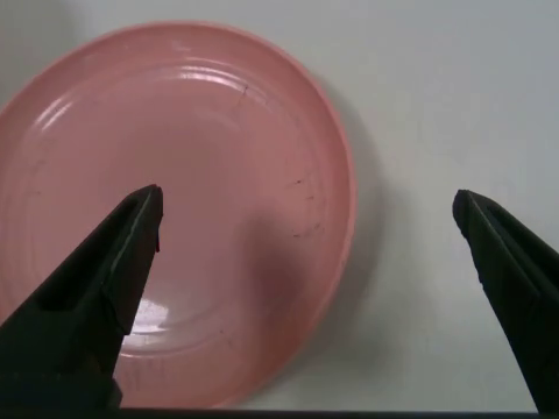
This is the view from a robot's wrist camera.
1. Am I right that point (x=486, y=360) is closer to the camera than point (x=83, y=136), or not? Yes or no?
Yes
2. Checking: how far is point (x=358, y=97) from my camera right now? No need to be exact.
21 cm
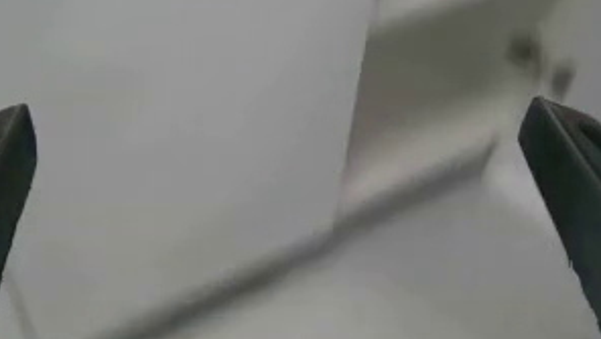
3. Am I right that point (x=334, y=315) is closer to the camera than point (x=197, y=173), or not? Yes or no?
No
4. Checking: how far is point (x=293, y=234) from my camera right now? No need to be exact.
85 cm
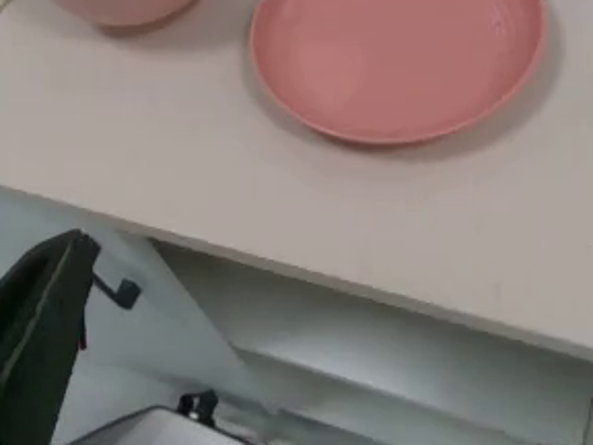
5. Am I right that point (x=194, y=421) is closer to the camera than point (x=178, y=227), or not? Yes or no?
No
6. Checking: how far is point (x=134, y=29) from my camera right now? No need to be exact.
47 cm
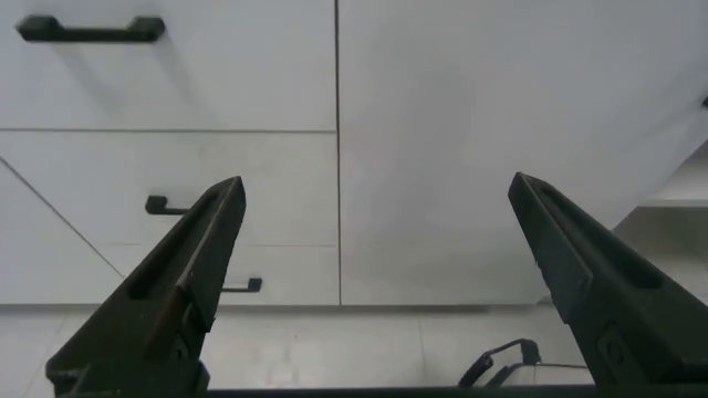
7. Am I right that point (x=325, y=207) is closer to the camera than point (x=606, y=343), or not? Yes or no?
No
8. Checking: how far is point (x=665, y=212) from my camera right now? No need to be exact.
83 cm
